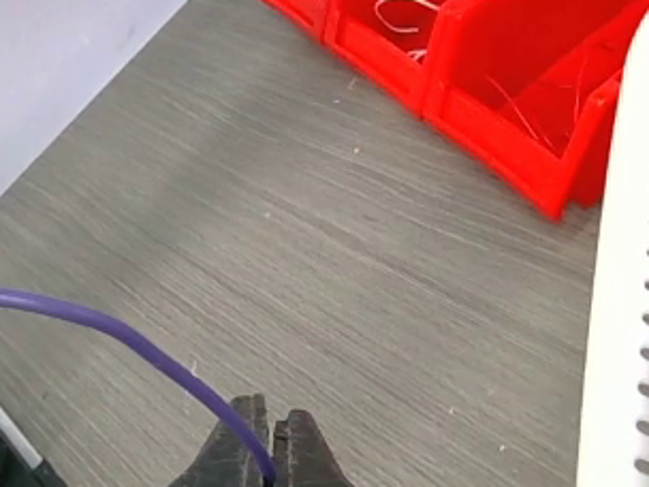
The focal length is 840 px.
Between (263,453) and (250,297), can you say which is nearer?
(263,453)

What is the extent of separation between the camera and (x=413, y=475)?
1.344ft

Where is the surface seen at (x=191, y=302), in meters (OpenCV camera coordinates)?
(-0.088, 0.039, 0.543)

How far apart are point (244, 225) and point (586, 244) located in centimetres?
22.5

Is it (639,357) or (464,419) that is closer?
(639,357)

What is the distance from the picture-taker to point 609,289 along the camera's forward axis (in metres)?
0.258

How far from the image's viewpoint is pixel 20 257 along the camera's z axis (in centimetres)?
65.0

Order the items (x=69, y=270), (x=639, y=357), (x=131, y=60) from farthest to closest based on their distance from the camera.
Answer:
(x=131, y=60), (x=69, y=270), (x=639, y=357)

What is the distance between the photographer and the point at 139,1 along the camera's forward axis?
815 millimetres

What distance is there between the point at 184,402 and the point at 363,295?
0.412 ft

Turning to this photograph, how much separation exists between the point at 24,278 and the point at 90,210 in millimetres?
73

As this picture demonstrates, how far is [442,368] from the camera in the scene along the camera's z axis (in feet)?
1.441

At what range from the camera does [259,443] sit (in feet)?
0.391

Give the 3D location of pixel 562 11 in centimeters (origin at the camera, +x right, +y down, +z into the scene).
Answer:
(13.6, -13.2, 50.2)

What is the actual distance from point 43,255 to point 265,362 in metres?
0.243

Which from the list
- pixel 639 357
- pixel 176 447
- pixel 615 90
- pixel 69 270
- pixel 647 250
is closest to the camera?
pixel 639 357

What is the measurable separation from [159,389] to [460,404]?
19.2 cm

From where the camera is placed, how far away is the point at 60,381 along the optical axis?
550mm

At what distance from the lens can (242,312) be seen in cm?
52.0

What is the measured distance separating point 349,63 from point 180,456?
0.309 m

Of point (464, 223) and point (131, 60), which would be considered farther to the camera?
point (131, 60)

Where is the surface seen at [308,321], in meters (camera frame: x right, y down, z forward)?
(-0.010, 0.047, 0.494)

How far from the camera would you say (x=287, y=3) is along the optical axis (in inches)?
25.20
